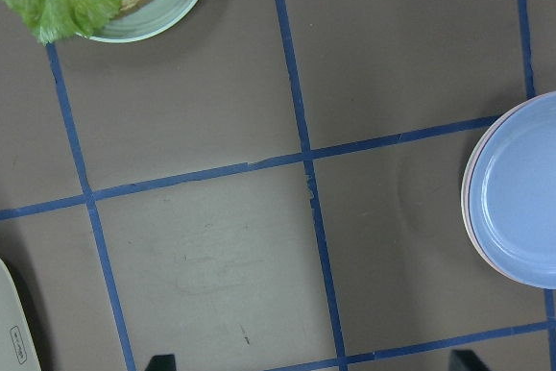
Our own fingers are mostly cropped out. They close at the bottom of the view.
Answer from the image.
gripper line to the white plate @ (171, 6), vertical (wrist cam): Up by 22 centimeters.
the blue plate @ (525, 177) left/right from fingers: Right by 25 centimeters.
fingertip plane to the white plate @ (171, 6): 32 centimeters.
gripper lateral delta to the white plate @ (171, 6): Left by 12 centimeters.
